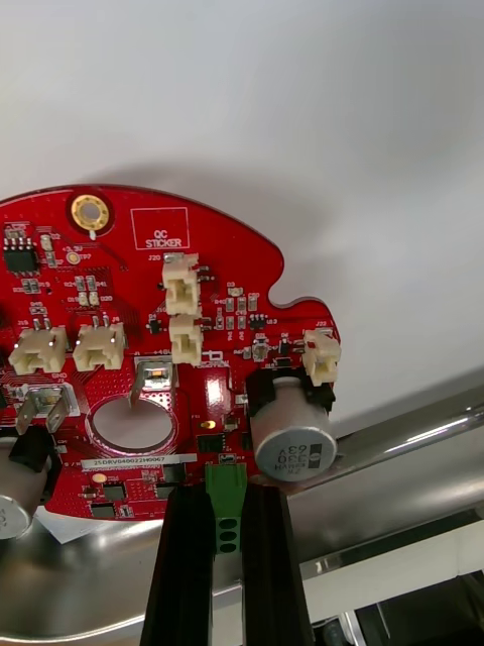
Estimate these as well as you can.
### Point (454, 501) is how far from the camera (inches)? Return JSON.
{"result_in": 4.8}

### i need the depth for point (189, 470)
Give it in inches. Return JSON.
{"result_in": 4.4}

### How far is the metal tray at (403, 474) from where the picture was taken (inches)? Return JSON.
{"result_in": 5.1}

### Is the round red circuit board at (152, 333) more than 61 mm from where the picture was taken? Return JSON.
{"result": true}

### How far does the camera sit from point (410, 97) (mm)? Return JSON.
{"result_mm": 83}

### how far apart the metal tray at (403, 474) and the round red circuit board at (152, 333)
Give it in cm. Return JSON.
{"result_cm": 9.7}

